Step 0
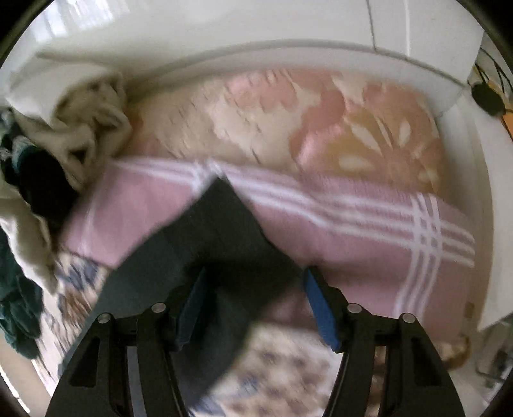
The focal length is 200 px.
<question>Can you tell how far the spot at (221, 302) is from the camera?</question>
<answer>~10.3 centimeters.</answer>
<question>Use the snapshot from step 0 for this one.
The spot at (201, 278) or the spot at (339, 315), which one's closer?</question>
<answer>The spot at (339, 315).</answer>
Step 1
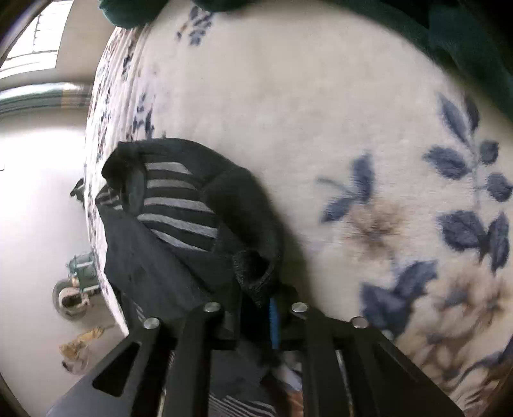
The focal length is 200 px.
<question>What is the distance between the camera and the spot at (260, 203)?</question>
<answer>~12.2 centimeters.</answer>
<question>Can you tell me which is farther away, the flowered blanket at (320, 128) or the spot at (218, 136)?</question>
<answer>The spot at (218, 136).</answer>
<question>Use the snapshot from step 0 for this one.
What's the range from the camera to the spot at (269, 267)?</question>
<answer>~10.4 centimeters.</answer>
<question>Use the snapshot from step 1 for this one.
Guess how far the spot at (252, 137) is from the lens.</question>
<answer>~12.5 centimeters.</answer>
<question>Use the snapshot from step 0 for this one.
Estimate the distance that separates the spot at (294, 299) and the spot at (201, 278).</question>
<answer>~5.2 centimeters.</answer>
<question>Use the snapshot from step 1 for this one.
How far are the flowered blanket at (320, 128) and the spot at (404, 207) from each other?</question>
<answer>~6.3 centimeters.</answer>
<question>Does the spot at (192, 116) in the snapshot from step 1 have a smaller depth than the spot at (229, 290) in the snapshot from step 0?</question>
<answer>No.</answer>
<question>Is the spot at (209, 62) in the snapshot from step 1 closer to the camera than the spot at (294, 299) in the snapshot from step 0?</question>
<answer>No.</answer>
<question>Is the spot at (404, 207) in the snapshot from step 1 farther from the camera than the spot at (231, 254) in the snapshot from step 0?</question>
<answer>No.</answer>
